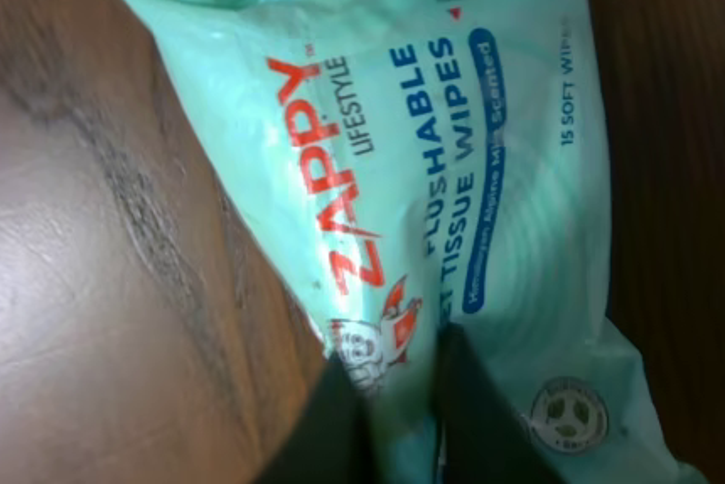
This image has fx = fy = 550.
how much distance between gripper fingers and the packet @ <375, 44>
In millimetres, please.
My estimate: 56 millimetres.

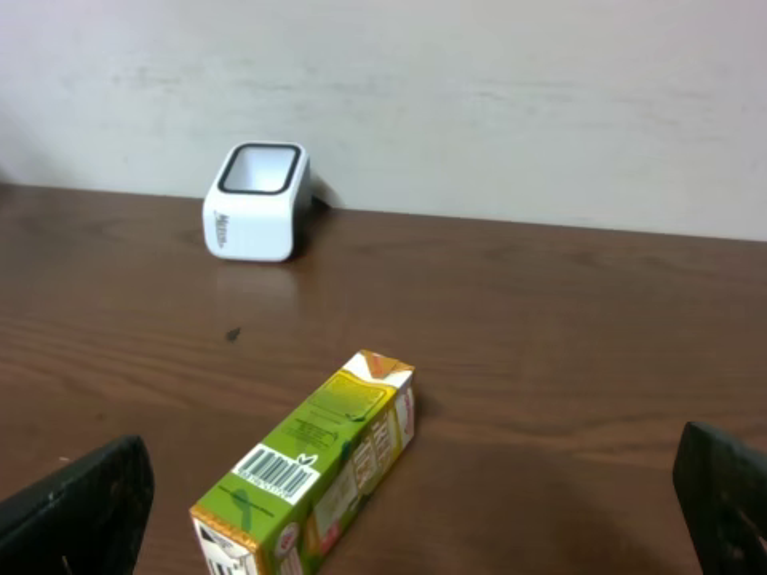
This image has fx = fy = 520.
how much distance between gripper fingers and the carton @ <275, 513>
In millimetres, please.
My estimate: 138 millimetres.

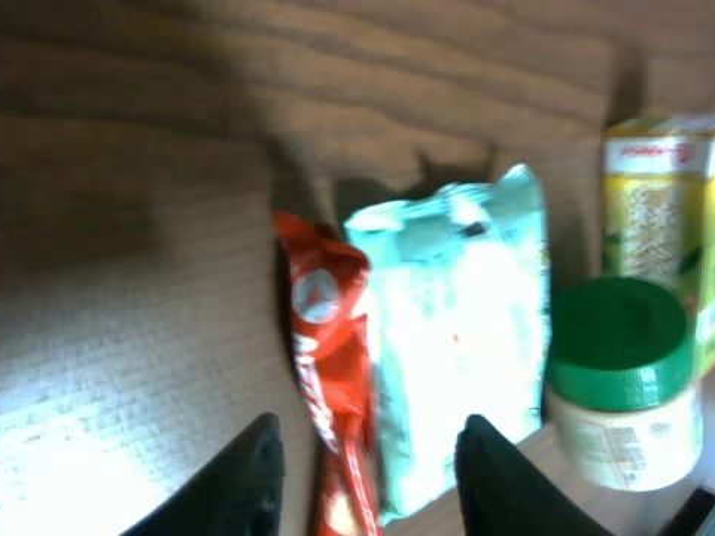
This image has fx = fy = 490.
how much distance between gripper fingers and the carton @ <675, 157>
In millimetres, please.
My estimate: 213 millimetres.

